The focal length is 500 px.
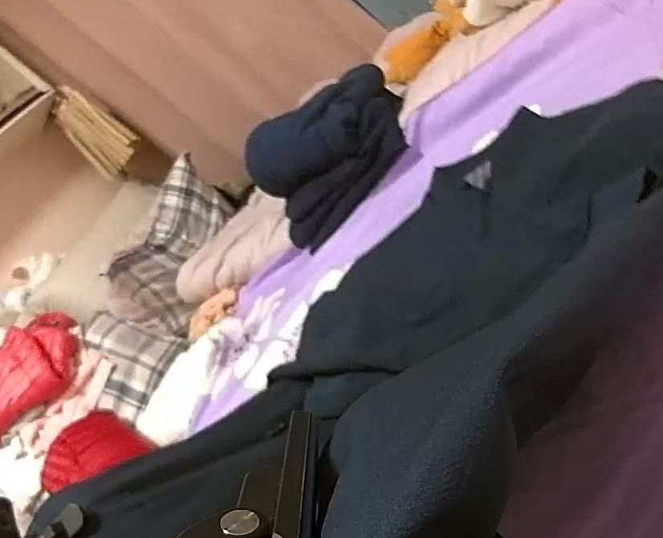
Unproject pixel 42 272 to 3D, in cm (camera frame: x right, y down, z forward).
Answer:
(-105.9, -0.2, 160.0)

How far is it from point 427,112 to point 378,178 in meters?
0.146

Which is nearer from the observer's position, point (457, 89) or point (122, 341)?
point (457, 89)

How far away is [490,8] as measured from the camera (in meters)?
0.785

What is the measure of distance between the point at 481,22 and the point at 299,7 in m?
0.832

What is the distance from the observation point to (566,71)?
60.4 centimetres

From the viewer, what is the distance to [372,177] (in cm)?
86.3

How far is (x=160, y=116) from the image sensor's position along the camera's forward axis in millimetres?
1876

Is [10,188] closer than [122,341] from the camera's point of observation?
No

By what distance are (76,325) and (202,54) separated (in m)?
1.036

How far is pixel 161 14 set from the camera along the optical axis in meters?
1.550

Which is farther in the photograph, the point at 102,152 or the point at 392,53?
the point at 102,152

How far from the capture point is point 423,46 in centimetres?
104.6

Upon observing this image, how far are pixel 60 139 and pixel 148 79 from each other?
564 millimetres

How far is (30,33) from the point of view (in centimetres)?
167.8

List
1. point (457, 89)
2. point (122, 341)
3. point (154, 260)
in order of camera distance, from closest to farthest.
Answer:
point (457, 89) → point (122, 341) → point (154, 260)

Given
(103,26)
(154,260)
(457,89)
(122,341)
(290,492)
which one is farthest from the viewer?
(103,26)

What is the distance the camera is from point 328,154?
2.885 ft

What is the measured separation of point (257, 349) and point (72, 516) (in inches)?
24.42

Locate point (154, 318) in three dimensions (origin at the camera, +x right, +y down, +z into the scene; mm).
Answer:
(-508, 139, 1359)

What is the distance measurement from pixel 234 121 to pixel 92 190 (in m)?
0.706

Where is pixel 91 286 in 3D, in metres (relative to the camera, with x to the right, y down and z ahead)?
(-0.812, 0.051, 1.547)

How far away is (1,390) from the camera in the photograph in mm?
1034
